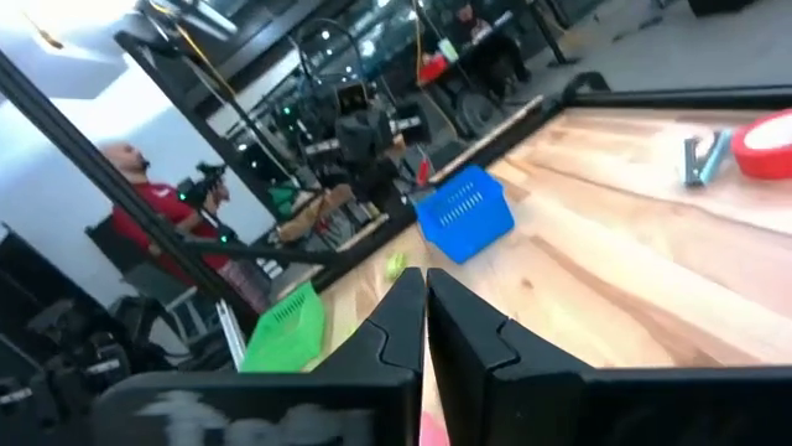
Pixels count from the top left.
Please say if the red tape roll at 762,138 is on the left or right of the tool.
Right
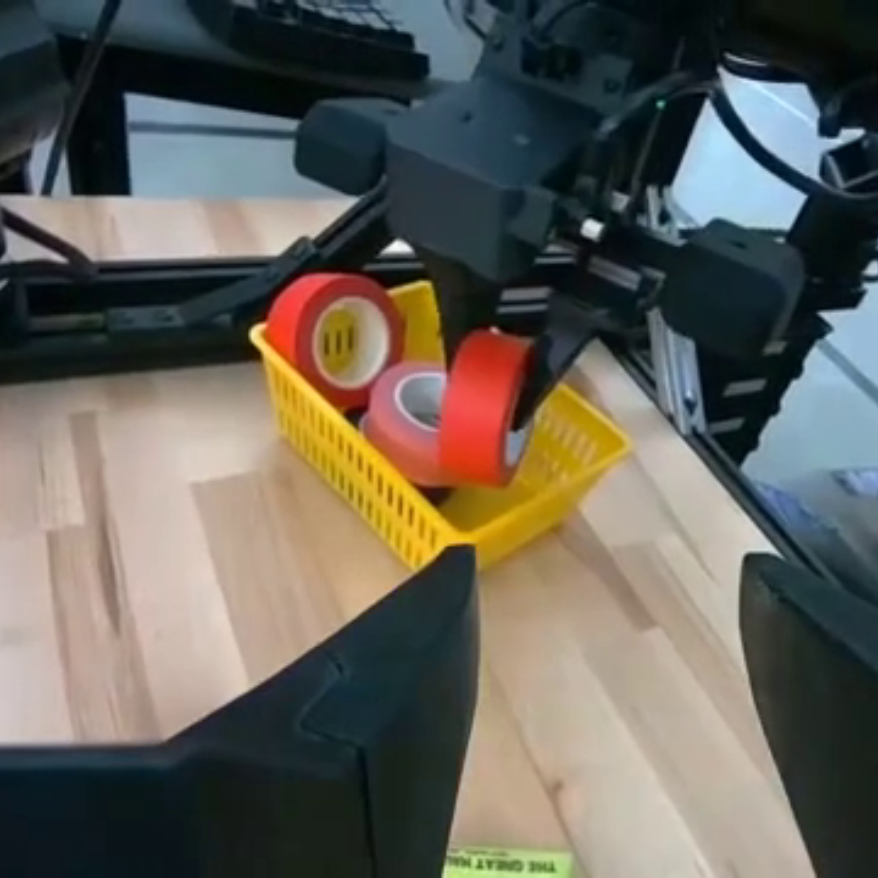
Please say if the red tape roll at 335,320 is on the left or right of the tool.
Left
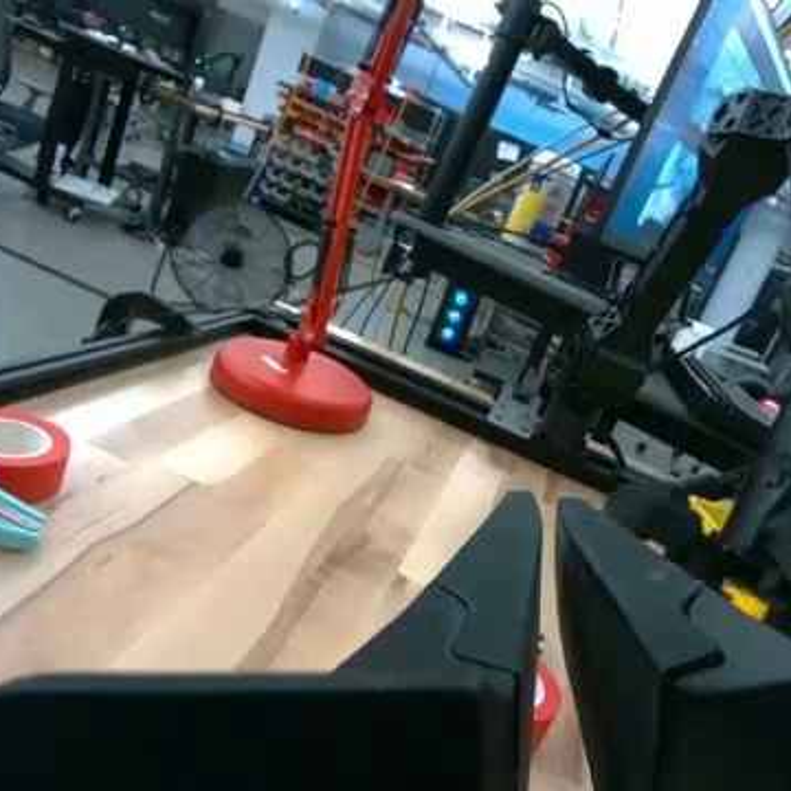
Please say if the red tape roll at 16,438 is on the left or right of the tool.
Left
